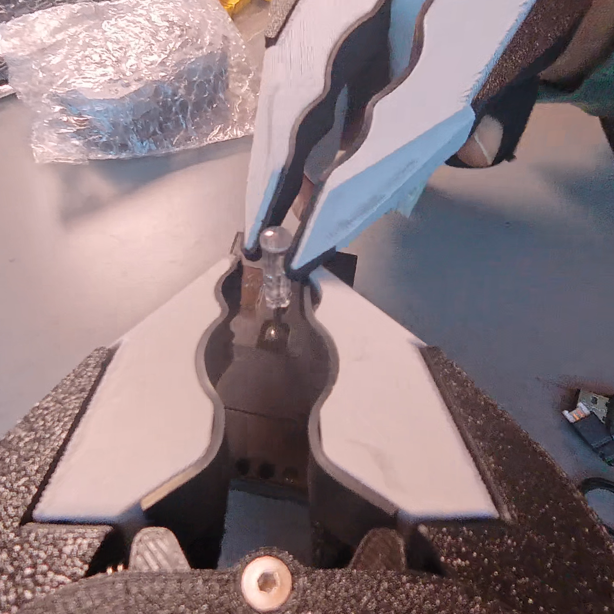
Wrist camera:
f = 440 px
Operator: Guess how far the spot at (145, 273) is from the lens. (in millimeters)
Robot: The distance between the lens and the spot at (145, 273) is 209 millimeters.
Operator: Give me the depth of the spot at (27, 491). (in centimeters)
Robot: The estimated depth of the spot at (27, 491) from the camera is 6.4 centimeters.
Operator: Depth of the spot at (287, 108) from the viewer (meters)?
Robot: Along the camera's viewing axis, the spot at (287, 108) is 0.127 meters out.
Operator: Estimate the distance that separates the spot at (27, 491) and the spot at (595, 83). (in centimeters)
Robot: The spot at (595, 83) lies at a distance from the spot at (27, 491) of about 28.1 centimeters.
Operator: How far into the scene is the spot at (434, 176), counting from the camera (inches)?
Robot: The distance from the camera to the spot at (434, 176) is 10.6 inches.
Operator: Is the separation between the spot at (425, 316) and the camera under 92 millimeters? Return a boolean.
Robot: False
